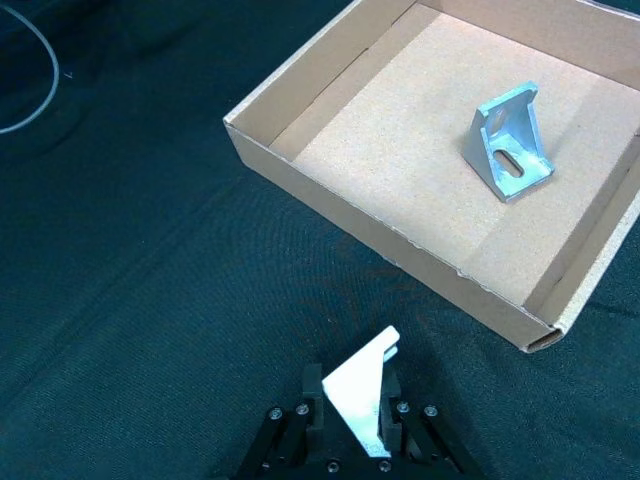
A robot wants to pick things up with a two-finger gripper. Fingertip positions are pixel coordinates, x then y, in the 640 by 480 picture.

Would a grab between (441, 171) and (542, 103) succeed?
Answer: Yes

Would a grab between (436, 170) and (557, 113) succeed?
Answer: Yes

